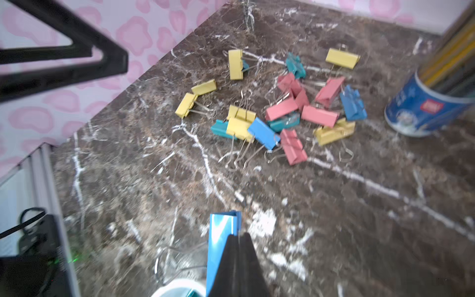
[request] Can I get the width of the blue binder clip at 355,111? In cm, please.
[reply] Roughly 3.0 cm.
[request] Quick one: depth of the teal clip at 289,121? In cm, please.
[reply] The camera is 27.5 cm from the teal clip at 289,121.
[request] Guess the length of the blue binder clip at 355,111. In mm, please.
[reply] Maybe 55 mm.
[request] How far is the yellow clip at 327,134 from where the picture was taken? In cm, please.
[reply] That's 24.7 cm.
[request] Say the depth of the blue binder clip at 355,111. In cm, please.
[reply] 25.1 cm, roughly.
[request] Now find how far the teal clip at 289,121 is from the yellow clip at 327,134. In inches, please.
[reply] Straight line: 2.3 in.
